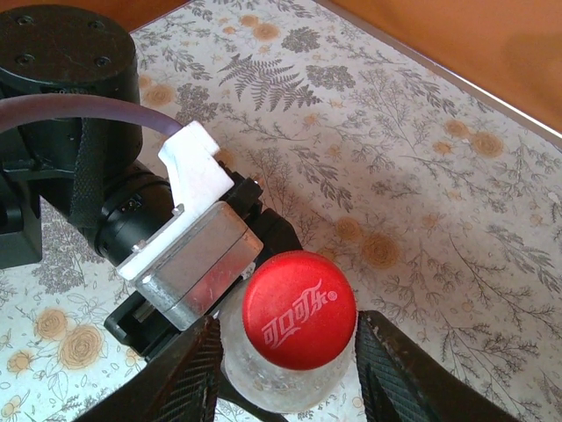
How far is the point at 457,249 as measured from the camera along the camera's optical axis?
13.97 inches

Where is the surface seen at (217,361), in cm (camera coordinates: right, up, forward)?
(-1.7, -3.9, 9.0)

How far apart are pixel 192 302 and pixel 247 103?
0.39 m

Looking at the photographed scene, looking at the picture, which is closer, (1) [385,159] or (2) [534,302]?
(2) [534,302]

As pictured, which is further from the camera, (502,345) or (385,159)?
(385,159)

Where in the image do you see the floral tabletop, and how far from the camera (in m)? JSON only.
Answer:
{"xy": [421, 176], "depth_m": 0.399}

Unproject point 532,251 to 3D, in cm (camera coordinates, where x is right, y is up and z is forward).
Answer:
(26.0, -3.8, 35.2)

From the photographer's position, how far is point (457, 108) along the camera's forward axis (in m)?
0.45

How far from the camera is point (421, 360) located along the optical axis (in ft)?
0.21

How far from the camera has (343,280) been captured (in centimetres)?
8.5

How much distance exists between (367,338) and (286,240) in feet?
0.35

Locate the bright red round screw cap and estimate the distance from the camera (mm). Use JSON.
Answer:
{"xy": [299, 309], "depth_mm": 82}

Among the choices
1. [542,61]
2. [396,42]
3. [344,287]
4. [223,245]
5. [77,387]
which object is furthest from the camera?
[396,42]

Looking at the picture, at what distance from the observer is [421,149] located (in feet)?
1.37

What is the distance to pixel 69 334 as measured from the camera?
0.32 metres

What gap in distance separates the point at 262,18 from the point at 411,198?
38.1cm

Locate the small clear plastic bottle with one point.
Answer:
(264, 390)

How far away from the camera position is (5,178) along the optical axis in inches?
6.44

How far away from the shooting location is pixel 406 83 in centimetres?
47.0

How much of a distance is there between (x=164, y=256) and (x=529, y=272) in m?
0.37
